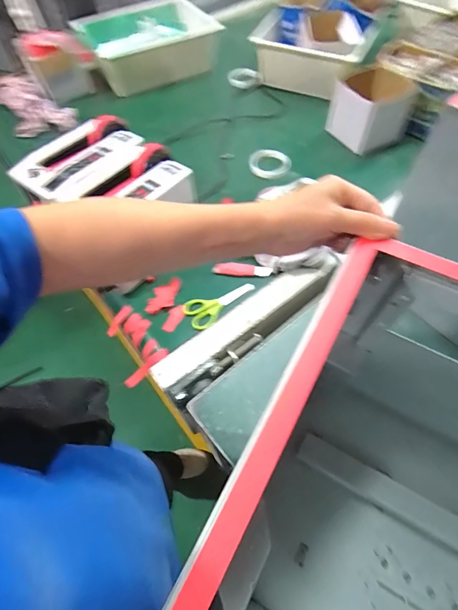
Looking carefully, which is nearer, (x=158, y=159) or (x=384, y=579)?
(x=384, y=579)

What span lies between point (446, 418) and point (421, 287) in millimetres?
264

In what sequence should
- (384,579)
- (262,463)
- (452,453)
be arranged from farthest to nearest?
(452,453), (384,579), (262,463)

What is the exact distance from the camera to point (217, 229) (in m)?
0.269

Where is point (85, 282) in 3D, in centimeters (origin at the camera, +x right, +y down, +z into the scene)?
(-12.2, -1.9, 28.6)

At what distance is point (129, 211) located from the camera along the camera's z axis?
0.846 feet

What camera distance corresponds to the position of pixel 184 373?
534 mm

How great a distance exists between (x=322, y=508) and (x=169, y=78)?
1.141 meters

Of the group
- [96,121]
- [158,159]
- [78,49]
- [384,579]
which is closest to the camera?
[384,579]

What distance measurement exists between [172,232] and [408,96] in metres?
0.754

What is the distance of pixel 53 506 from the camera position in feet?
0.796

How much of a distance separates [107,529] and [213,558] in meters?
0.167

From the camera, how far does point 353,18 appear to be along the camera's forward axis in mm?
917

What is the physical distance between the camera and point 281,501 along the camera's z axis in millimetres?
451

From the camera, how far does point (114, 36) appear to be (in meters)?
1.008

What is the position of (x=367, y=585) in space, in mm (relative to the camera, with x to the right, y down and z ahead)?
(166, 338, 408)

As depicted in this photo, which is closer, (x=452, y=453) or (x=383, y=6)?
(x=452, y=453)

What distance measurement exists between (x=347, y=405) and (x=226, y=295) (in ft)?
0.884

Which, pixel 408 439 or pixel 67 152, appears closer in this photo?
pixel 408 439

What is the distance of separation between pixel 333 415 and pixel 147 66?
3.359 ft

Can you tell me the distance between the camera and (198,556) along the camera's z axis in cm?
17.3

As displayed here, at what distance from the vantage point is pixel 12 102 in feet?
3.016

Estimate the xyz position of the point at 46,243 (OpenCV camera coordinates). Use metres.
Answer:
(-0.140, -0.047, 0.260)
